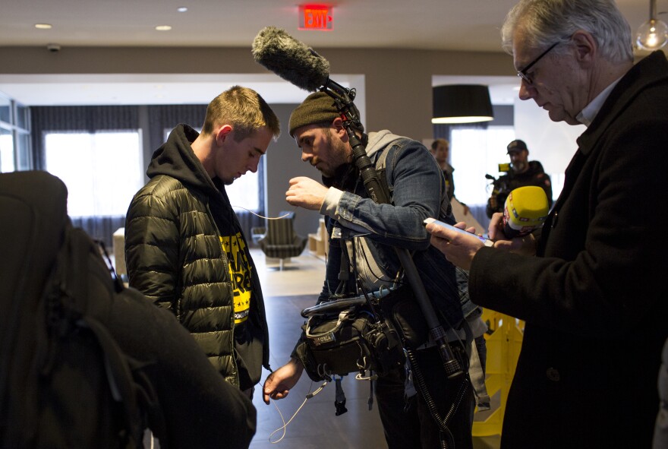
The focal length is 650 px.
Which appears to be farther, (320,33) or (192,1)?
(320,33)

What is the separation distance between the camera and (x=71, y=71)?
317 inches

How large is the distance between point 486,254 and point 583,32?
40cm

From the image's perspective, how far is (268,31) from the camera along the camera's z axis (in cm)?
187

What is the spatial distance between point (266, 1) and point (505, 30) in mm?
5379

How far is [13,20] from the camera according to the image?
659cm

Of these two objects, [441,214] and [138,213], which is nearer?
[138,213]

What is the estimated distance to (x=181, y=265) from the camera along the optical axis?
1.62m

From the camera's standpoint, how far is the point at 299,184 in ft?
5.95

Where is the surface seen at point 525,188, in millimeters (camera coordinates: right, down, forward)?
(393, -75, 1332)

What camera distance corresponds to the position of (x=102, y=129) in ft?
51.0

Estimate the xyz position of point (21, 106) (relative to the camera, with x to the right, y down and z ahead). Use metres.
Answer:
(-7.01, -2.64, 14.58)

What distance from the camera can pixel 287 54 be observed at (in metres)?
1.85

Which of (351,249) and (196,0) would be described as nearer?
(351,249)

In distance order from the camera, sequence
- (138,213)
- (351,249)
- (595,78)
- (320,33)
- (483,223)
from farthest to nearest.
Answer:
(483,223), (320,33), (351,249), (138,213), (595,78)

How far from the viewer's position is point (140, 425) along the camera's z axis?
29.7 inches

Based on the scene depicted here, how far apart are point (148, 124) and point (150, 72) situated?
768cm

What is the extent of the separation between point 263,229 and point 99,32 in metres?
7.03

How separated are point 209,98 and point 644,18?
959 cm

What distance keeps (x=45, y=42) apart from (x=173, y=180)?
7052mm

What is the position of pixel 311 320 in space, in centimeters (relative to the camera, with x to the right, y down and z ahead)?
(-6, 28, 185)

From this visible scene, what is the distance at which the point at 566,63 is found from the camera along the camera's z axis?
3.62ft

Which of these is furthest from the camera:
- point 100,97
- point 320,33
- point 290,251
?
point 100,97
